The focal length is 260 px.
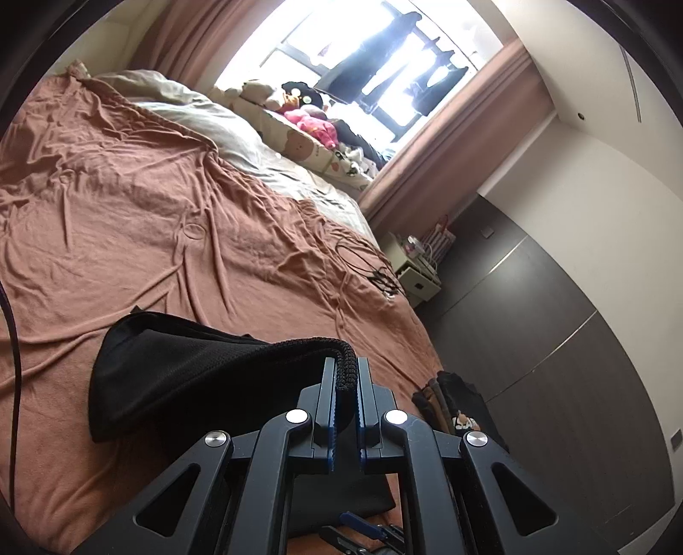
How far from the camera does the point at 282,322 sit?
521 millimetres

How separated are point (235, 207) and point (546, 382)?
1.64 meters

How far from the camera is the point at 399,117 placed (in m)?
1.95

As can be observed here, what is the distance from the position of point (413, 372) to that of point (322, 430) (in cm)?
68.2

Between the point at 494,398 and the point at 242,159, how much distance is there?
1758mm

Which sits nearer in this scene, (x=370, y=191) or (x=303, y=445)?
(x=303, y=445)

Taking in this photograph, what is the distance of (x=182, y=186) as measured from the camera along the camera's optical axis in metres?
0.55

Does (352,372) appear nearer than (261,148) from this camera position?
Yes

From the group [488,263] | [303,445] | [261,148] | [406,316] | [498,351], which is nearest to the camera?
[303,445]

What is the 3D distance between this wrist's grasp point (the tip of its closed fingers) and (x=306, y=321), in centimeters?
44.9

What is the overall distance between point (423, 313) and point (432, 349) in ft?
3.50

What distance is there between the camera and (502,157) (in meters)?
1.57

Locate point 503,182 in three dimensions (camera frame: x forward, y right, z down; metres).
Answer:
(1.653, 1.275, -0.895)

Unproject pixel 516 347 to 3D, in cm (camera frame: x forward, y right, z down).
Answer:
(127.5, 102.4, 31.0)

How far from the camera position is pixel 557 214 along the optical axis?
1259mm

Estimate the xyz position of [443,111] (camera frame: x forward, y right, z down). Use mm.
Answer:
(1306, 655, -1202)

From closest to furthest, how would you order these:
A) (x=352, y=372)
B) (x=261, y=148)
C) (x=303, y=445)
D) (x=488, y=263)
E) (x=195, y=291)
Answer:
(x=303, y=445) < (x=352, y=372) < (x=195, y=291) < (x=261, y=148) < (x=488, y=263)

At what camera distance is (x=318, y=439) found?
0.07 metres

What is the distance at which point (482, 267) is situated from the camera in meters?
1.64

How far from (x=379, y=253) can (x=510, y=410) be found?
115.5 cm

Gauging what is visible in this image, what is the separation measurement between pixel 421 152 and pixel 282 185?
0.97 m

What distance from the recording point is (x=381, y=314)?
2.571ft

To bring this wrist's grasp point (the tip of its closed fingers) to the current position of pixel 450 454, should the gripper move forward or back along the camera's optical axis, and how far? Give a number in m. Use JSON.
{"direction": "back", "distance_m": 0.068}

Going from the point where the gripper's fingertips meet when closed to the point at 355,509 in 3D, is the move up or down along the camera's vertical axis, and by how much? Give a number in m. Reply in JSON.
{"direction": "down", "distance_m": 0.284}

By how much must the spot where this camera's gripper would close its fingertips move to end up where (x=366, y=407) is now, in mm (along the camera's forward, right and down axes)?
(-48, 8, 3)

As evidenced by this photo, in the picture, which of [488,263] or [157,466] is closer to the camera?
[157,466]

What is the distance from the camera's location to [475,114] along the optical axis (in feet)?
4.17
